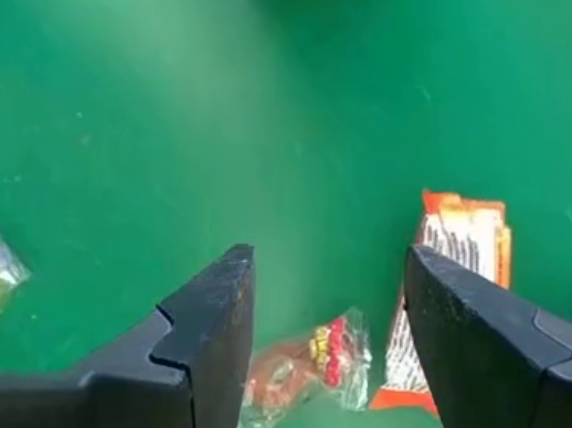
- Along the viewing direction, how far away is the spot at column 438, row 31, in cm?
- Somewhere near 20.5 cm.
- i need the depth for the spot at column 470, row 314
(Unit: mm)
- That's 75 mm.
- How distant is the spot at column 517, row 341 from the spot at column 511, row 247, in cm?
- That's roughly 13.6 cm.
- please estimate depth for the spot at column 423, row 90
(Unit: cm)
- I'd estimate 20.5 cm.
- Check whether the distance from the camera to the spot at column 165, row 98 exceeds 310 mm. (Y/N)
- N.
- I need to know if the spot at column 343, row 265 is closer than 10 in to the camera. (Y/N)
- Y.
